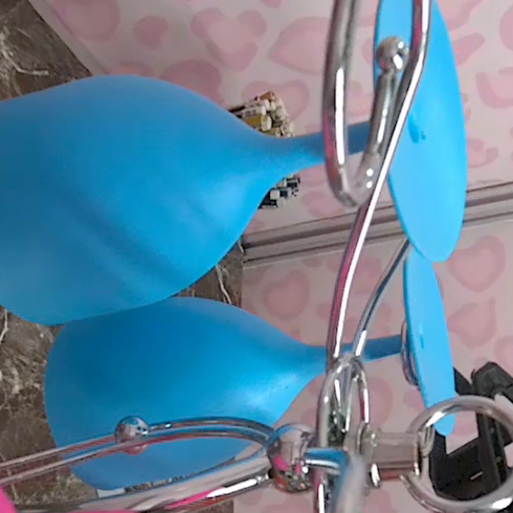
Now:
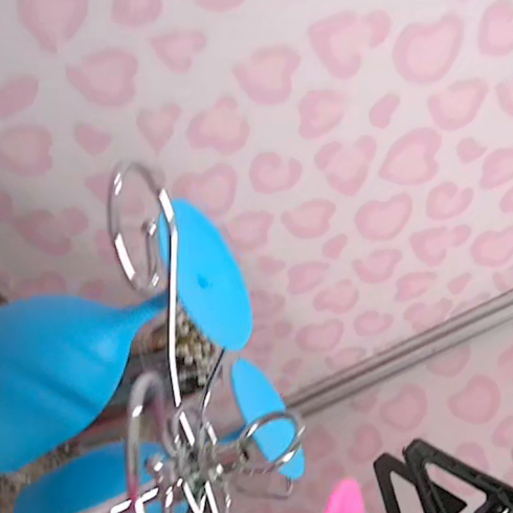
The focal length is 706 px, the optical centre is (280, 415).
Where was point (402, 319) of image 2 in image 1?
[508, 158]
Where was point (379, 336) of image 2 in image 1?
[474, 171]
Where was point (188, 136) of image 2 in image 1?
out of view
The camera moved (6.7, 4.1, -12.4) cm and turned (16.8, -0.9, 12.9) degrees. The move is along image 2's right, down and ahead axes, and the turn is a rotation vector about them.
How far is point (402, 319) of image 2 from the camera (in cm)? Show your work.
Same point in image 1: (508, 158)
Lens distortion: small, but non-square pixels can throw off triangulation
Estimated depth ≈ 101.9 cm
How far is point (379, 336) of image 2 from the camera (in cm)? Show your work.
Same point in image 1: (474, 171)
Lens distortion: small, but non-square pixels can throw off triangulation
Estimated depth ≈ 103.8 cm
